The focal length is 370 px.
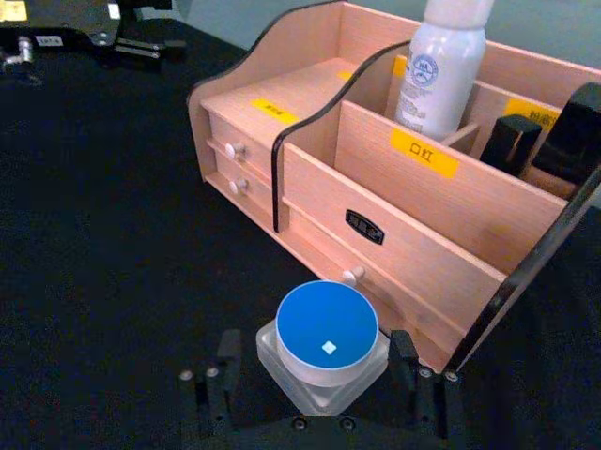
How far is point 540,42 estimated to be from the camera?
337 mm

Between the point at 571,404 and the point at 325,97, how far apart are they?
11.05 inches

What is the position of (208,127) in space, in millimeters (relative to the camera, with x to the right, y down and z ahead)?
(-81, -88, 334)

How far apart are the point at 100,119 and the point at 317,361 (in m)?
0.428

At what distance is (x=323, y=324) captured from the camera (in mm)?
192

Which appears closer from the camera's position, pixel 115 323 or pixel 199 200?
pixel 115 323

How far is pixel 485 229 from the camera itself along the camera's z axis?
228 mm

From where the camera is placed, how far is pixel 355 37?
37.2cm

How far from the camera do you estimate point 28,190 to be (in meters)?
0.354

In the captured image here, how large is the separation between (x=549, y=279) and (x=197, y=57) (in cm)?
59.3

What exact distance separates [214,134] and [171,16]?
0.620 m

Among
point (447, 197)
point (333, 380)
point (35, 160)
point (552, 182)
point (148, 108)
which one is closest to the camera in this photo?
point (333, 380)

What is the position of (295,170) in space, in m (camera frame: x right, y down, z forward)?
(-0.002, -0.038, 0.258)

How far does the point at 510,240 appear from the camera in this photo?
21.9cm

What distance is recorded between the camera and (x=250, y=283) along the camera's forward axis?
279mm

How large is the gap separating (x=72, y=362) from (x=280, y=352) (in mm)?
142

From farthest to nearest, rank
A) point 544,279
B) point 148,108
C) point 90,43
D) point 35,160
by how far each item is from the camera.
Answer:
point 148,108 > point 35,160 > point 90,43 > point 544,279

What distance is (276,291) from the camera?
0.275 meters

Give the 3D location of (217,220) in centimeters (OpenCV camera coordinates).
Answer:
(-7.2, -0.4, 32.8)

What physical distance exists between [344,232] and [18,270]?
0.825 feet

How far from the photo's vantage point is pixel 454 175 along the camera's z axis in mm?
228

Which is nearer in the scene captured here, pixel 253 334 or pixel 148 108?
pixel 253 334

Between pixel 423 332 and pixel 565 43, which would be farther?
pixel 565 43
